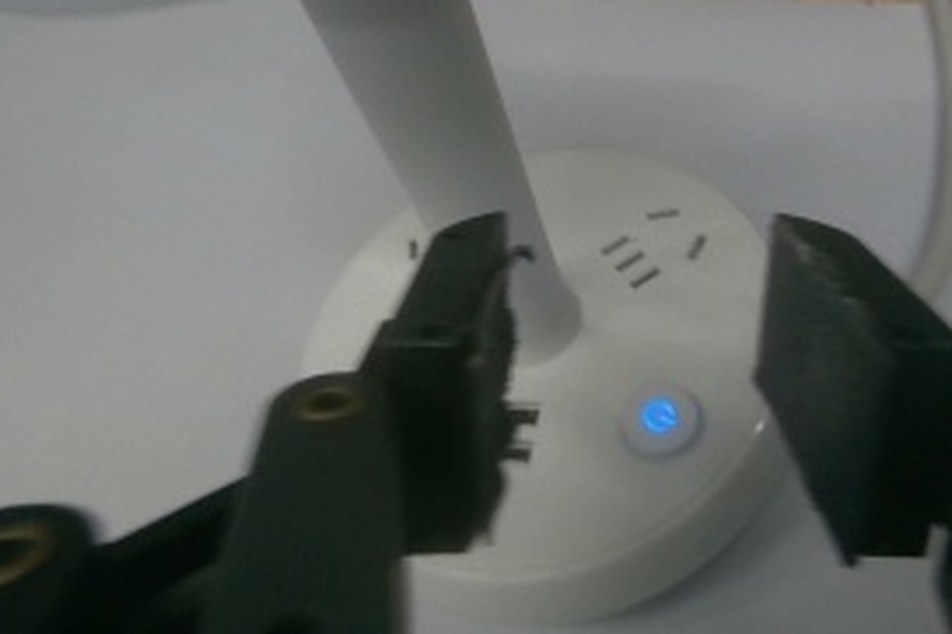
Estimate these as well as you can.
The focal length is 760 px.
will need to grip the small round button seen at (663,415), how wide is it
1.5 cm
